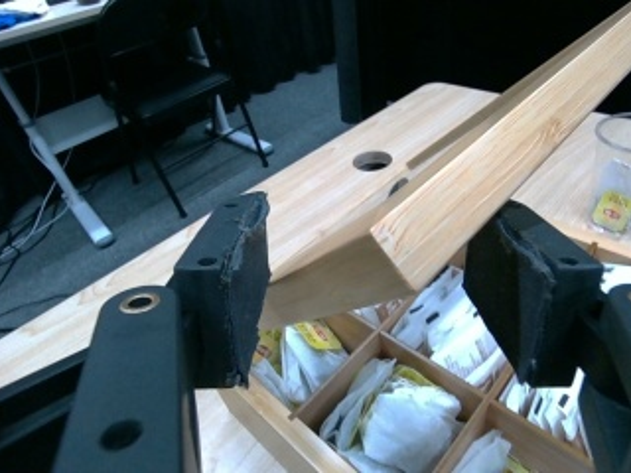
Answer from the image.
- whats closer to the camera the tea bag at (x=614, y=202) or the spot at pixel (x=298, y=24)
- The tea bag at (x=614, y=202)
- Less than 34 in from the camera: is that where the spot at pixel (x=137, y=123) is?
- No
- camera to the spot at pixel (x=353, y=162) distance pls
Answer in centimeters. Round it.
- 54 cm
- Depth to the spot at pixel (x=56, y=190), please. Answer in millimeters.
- 1959 mm
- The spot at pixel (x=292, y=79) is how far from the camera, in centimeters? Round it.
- 275 cm
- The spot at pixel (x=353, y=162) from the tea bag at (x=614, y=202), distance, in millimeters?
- 290 mm
